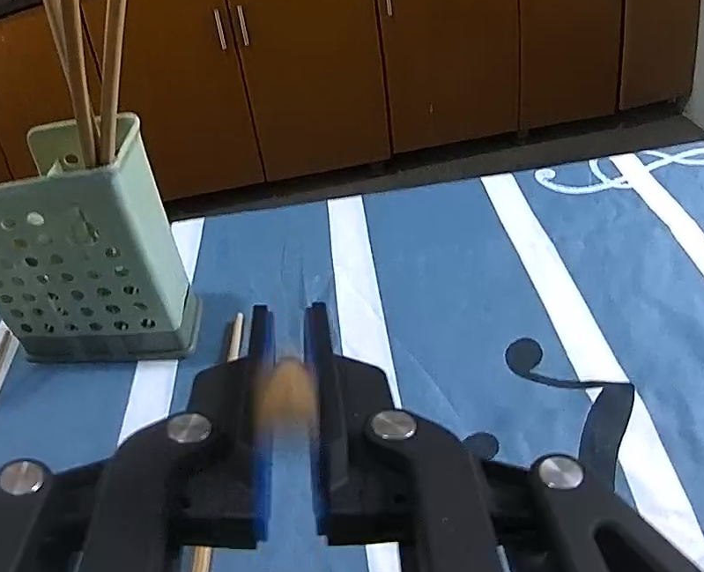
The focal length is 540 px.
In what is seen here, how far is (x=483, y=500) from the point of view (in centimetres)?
6.6

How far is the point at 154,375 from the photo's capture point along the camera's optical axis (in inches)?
12.58

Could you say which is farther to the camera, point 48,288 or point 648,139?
point 648,139

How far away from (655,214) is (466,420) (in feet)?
0.80

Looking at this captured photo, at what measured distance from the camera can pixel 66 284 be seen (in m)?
0.28

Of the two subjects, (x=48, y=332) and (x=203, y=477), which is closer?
(x=203, y=477)

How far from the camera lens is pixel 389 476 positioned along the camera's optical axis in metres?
0.08

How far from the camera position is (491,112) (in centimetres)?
153.3

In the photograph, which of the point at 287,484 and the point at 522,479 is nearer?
the point at 522,479

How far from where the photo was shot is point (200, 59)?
1.27 meters

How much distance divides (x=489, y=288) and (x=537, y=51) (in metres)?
1.34

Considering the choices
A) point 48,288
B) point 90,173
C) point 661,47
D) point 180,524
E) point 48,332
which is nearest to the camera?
point 180,524

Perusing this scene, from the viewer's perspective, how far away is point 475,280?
36.0 cm

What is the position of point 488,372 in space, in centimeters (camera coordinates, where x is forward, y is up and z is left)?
(30.3, -5.1, -7.8)

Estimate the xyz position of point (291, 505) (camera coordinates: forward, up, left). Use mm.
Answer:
(252, -110, 27)

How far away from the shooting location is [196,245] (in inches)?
16.27

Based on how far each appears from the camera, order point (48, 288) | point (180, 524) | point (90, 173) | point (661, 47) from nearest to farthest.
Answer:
1. point (180, 524)
2. point (90, 173)
3. point (48, 288)
4. point (661, 47)

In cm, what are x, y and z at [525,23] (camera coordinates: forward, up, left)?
(135.3, 71.8, -51.5)

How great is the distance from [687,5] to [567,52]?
0.53m

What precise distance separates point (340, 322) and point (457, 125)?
4.394 feet

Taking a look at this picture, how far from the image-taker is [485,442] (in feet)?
0.88

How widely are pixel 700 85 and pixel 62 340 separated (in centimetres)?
203.5

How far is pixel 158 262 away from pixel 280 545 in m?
0.17
